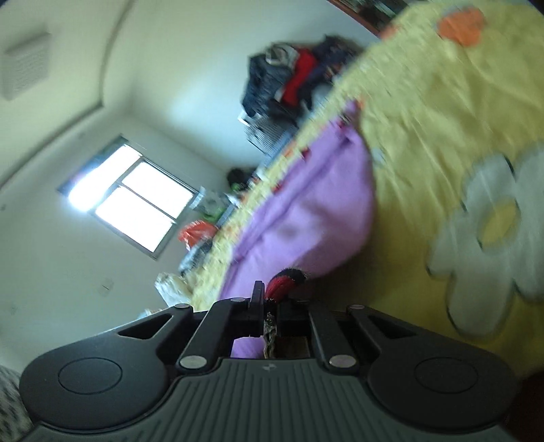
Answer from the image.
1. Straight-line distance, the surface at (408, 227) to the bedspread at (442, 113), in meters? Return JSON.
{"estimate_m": 0.12}
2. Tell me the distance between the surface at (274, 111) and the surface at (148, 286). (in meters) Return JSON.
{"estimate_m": 2.06}
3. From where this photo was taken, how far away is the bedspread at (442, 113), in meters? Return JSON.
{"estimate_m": 0.17}
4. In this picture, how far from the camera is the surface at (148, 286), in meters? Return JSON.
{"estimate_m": 2.30}
